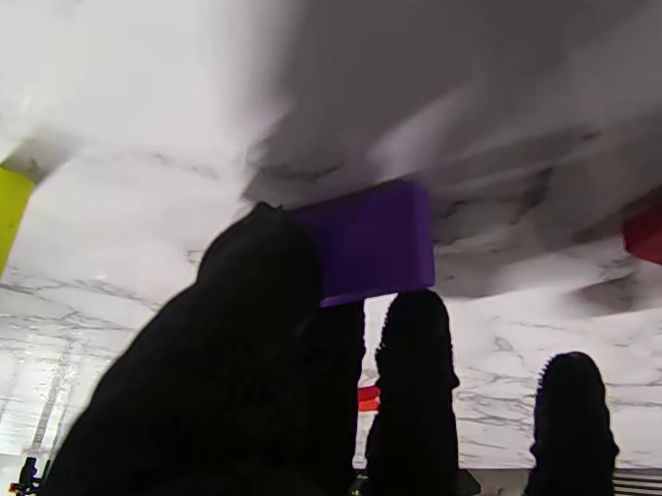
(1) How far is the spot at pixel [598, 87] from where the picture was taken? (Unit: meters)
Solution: 0.076 m
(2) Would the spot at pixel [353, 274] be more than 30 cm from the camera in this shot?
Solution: No
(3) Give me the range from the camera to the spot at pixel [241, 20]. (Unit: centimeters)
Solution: 7.6 cm
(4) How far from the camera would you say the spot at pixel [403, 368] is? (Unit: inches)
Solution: 4.8 in
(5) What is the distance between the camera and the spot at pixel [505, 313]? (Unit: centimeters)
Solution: 15.6 cm
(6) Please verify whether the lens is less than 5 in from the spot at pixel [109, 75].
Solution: Yes
